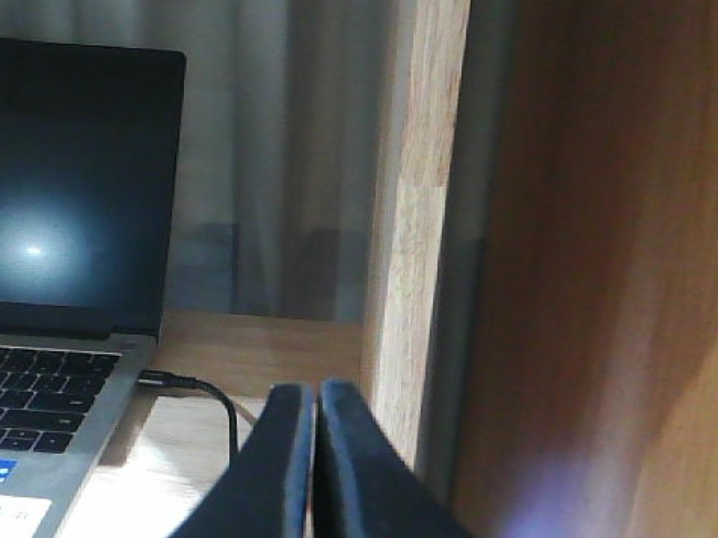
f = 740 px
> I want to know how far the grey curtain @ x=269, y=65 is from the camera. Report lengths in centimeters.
Around 62.0 cm
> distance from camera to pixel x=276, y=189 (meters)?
Around 0.653 m
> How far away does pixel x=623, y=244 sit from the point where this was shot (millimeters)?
Around 405 mm
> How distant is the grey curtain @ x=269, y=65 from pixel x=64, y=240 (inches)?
Around 8.8 in
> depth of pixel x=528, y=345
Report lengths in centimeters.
Around 57.4 cm
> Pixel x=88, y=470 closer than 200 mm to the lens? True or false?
False
